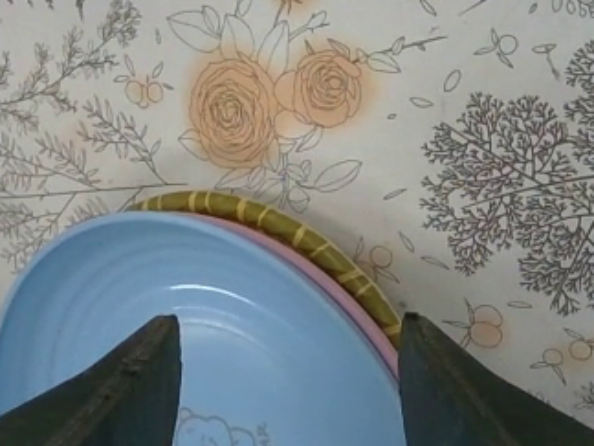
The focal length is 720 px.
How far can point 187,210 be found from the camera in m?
0.26

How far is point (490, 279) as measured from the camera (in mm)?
234

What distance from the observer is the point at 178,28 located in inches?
10.84

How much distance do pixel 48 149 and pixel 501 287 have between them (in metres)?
0.21

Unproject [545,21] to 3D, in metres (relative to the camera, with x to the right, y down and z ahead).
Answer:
(0.072, -0.058, 0.210)

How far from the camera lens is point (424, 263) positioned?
24.5 centimetres

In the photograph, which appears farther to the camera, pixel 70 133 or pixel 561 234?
pixel 70 133

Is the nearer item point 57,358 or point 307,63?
point 307,63

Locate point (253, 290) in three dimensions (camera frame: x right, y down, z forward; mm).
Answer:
(-15, 23, 244)

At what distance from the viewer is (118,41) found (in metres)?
0.29

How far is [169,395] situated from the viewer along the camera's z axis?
0.13m

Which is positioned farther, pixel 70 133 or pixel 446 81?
pixel 70 133

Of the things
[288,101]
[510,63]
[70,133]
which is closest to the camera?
[510,63]

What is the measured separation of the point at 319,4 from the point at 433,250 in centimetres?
9.1

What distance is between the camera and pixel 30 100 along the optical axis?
32.4cm

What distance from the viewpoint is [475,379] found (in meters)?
0.10

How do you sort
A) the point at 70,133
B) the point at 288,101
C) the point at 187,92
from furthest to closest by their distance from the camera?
the point at 70,133 > the point at 187,92 > the point at 288,101

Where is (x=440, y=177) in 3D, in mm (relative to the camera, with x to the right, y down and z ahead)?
(47, -15, 235)

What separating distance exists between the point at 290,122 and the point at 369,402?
10.2cm

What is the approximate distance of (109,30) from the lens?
29.3cm

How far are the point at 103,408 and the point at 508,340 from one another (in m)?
0.17

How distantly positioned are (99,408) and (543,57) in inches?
6.70

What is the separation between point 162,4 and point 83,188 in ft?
0.30
